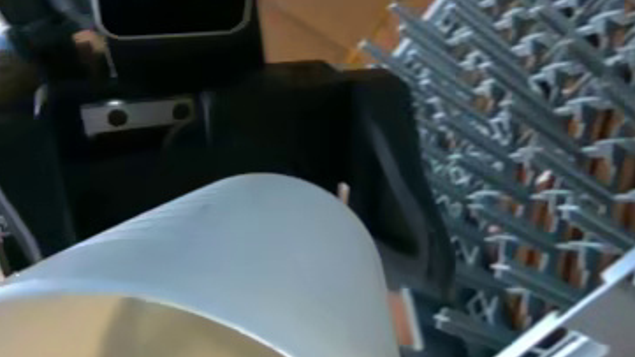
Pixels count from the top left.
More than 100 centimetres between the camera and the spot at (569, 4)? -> no
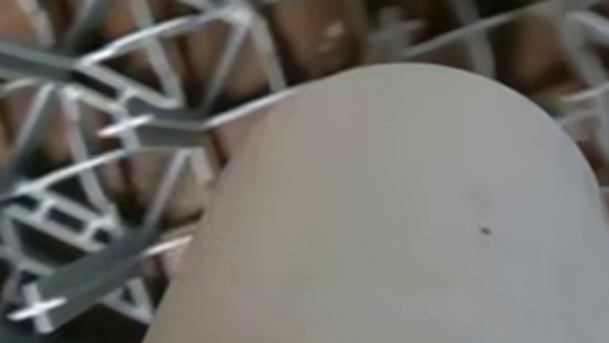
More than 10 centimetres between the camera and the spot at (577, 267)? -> no
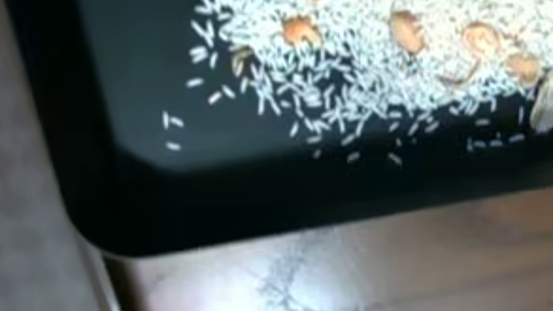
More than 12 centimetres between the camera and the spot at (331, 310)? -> yes
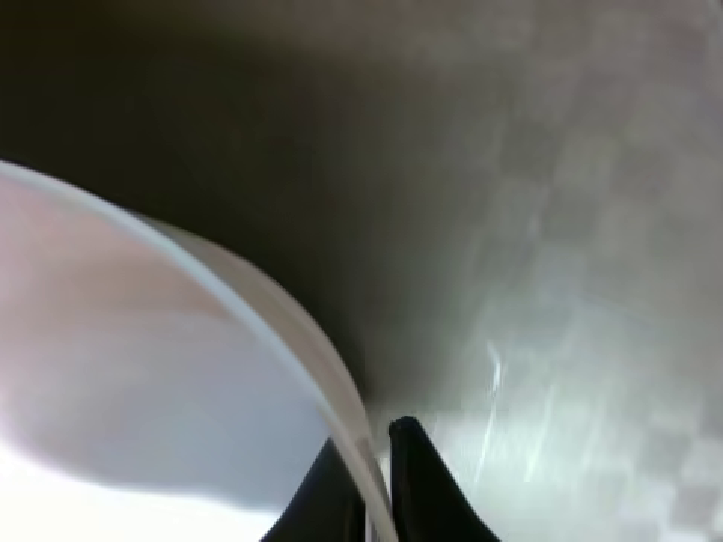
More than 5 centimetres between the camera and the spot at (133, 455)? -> yes
